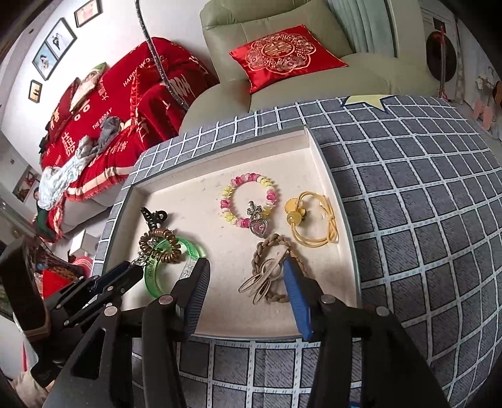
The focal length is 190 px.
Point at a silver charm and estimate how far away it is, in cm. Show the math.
Position in the image: (259, 224)
Edges: (256, 206), (259, 237)
Span in pixels = sqrt((259 - 256)^2 + (237 - 206)^2) = 31 px
Real span: about 3.1 cm
Depth = focal length * real span / span in pixels = 190 * 3.1 / 31 = 19.0 cm
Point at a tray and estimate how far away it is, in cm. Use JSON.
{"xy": [187, 190], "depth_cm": 27.0}
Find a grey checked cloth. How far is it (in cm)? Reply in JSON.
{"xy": [405, 174], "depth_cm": 16.1}
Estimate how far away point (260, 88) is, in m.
0.636
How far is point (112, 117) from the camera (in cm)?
111.3
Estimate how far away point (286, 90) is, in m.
0.550
